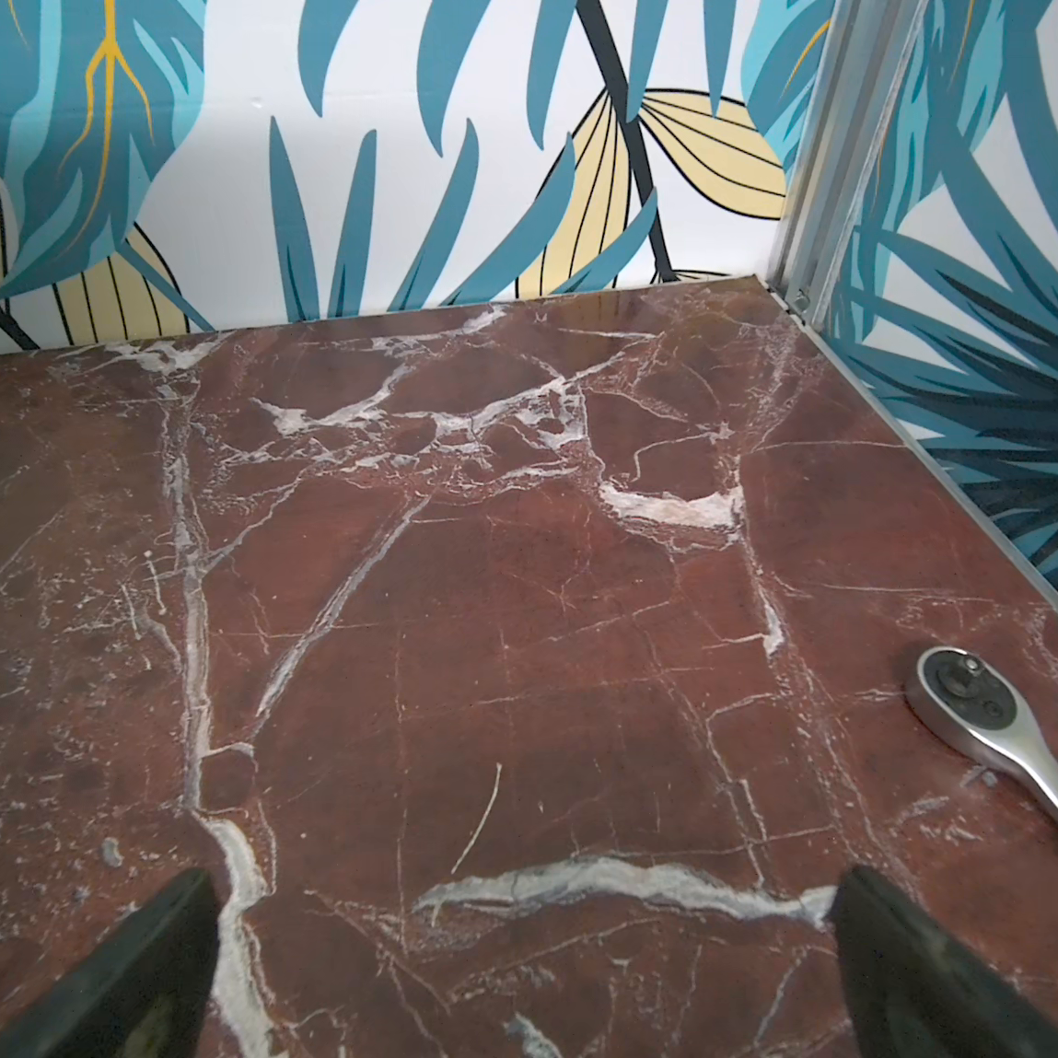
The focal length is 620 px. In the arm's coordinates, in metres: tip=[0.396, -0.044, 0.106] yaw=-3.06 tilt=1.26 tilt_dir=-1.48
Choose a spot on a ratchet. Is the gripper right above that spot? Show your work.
Ratchet: pixel (991, 727)
Where the gripper would land: (527, 1030)
Offset right in the picture ≈ 0.145 m
Offset up in the picture ≈ 0.071 m
Picture right, in the arm's axes = (cos(yaw), sin(yaw)) = (cos(-3.06), sin(-3.06)) = (-0.997, -0.082)
Picture up, in the arm's axes = (-sin(yaw), cos(yaw)) = (0.082, -0.997)
Move = offset right × picture right + offset up × picture up = 0.145 × (-0.997, -0.082) + 0.071 × (0.082, -0.997) = (-0.139, -0.083) m
Goal = tip + move = (0.396, -0.044) + (-0.139, -0.083) = (0.257, -0.127) m
Distance to move = √((-0.139)² + (-0.083)²) = 0.162 m
Lined up (within 0.02 m)? 0.162 ≥ 0.02, so no
